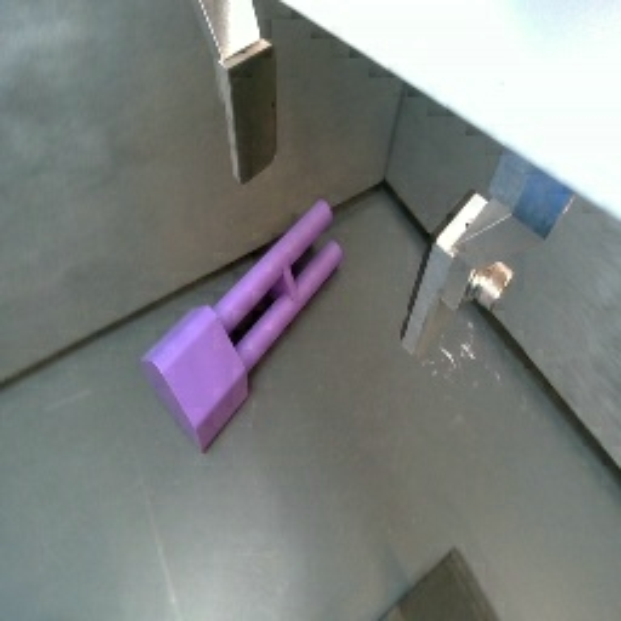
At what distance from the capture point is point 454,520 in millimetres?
221

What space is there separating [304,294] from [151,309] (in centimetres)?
11.5

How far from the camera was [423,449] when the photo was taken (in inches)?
9.43

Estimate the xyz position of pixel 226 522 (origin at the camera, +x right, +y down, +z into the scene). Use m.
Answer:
(-0.044, 0.091, 0.219)

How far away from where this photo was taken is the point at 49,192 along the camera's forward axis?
0.246 metres

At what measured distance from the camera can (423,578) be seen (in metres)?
0.187

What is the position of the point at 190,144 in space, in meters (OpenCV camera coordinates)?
(-0.082, -0.092, 0.275)

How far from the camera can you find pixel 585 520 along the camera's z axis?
0.727 feet

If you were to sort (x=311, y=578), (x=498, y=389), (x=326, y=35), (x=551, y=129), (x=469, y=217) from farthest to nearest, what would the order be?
(x=326, y=35), (x=498, y=389), (x=311, y=578), (x=469, y=217), (x=551, y=129)

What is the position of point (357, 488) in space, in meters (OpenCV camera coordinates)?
(0.033, 0.079, 0.229)

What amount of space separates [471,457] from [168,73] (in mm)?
280

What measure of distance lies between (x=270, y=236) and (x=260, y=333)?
77mm

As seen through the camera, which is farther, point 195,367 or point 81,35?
point 81,35

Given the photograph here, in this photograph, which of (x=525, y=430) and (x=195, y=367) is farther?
(x=525, y=430)

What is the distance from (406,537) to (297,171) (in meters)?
0.214

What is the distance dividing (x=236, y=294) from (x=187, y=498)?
96 mm

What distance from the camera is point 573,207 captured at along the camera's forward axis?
0.251 meters

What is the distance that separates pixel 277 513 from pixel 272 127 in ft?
0.524

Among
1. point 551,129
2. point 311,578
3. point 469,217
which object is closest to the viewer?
point 551,129

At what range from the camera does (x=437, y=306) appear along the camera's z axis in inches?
4.87

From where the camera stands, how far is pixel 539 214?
3.58 inches

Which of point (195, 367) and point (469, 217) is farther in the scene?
point (195, 367)

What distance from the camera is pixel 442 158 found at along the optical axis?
309 millimetres
